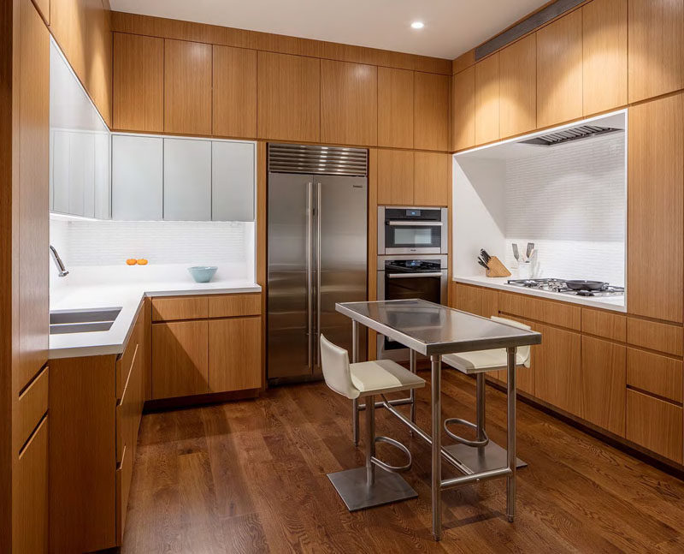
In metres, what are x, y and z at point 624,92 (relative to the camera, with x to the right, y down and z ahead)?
(1.67, -1.09, 2.87)

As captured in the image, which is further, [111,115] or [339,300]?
[339,300]

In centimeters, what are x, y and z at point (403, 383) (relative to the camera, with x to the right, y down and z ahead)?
(30, 51, 235)

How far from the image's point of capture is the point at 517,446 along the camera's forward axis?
3025mm

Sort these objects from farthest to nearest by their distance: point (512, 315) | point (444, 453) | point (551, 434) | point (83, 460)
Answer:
point (512, 315) → point (551, 434) → point (444, 453) → point (83, 460)

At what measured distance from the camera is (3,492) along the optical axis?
1.41 m

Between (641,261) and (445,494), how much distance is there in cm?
172

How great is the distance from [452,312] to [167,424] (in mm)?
2129

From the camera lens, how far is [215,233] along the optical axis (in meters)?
4.36

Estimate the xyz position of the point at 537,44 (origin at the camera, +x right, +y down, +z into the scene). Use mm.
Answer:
(1433, -1699, 3559)

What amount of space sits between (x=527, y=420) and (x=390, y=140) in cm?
263

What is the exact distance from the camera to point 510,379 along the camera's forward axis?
2260mm

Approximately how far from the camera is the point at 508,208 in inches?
190

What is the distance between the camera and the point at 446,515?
7.51 feet

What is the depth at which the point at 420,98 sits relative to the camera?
15.0 ft

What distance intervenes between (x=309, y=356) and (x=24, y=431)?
2.81m

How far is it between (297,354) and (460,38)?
3045mm

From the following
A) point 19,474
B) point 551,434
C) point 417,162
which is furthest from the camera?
point 417,162

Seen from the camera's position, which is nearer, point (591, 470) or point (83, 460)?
point (83, 460)

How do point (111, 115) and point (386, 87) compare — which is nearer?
point (111, 115)

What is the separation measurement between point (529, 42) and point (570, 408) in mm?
2670

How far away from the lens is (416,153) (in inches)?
180

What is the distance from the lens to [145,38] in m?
3.72
